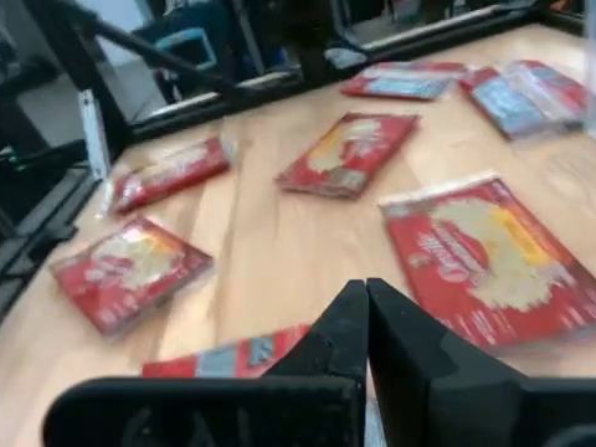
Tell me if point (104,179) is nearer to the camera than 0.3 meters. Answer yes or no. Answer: No
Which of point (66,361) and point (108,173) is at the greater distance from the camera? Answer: Point (108,173)
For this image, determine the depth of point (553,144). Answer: Approx. 0.352 meters
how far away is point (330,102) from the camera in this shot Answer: Approx. 0.604 meters
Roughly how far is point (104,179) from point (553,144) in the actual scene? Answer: Approx. 0.590 meters
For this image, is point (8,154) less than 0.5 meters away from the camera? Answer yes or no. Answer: No
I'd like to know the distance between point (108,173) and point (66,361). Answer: Approx. 0.385 meters
